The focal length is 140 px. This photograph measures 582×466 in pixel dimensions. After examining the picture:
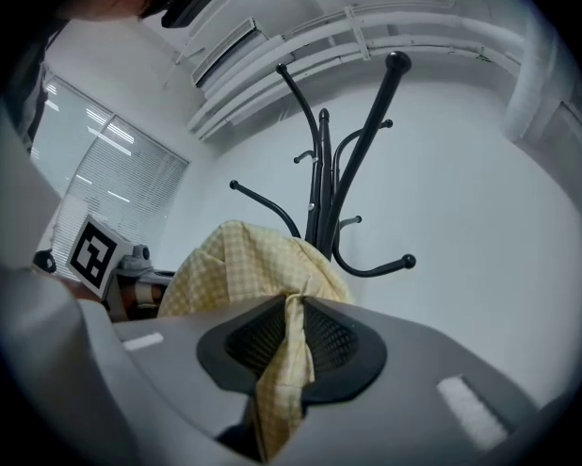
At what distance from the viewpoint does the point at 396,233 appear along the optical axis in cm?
45.0

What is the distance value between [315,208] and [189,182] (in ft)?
5.777

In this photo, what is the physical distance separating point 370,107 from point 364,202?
2.420ft

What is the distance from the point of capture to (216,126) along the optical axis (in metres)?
1.280

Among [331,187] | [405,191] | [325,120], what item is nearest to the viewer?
[331,187]

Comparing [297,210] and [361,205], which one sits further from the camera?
[297,210]

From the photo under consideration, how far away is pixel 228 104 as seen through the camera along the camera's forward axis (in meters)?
1.024

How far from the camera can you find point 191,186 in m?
1.392

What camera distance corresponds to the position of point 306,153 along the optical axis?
0.356 meters

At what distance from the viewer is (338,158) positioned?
24.2 cm

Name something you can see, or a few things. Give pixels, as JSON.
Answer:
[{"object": "garment", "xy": [248, 264]}, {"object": "cloth", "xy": [282, 366]}]

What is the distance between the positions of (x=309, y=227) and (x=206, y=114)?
6.259 ft

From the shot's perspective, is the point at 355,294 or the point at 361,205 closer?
the point at 355,294

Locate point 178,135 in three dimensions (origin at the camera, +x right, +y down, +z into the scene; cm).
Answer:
(-133.9, -112.0, 118.5)

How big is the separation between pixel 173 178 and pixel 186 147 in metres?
0.435

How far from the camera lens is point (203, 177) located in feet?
4.966

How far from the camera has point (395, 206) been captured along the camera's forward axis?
47.3 centimetres

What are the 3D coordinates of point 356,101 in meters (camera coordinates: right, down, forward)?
(0.475, -0.965, 0.726)
